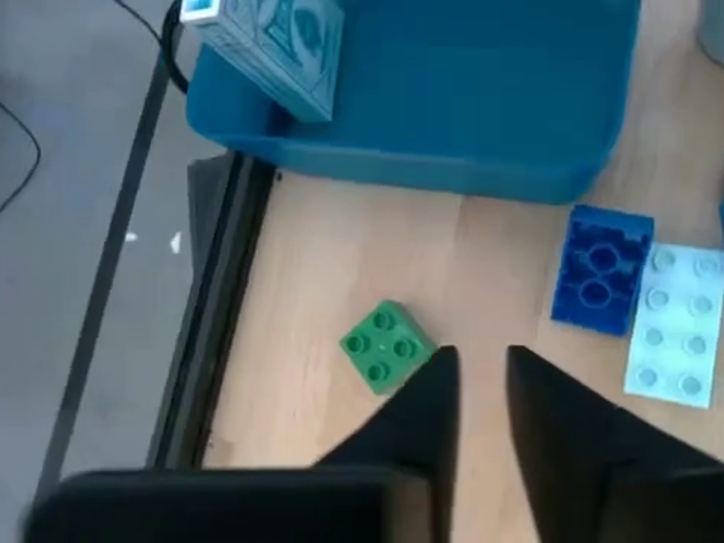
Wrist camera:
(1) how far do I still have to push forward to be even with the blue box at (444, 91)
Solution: About 0.18 meters
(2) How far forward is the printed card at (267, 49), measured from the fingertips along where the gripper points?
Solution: About 0.14 meters
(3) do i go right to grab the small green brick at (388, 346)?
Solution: No
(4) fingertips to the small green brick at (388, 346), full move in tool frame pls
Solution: 0.03 meters left / 0.05 meters down / 0.10 meters forward
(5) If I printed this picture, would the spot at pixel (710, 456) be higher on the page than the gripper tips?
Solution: No
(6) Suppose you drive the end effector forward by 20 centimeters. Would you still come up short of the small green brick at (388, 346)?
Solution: No
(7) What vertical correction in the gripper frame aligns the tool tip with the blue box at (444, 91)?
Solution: 0.06 meters up
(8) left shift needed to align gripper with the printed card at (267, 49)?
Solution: Yes
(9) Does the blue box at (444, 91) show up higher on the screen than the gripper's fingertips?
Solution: Yes
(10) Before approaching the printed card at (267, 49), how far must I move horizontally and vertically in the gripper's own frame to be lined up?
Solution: 0.08 meters left / 0.08 meters up
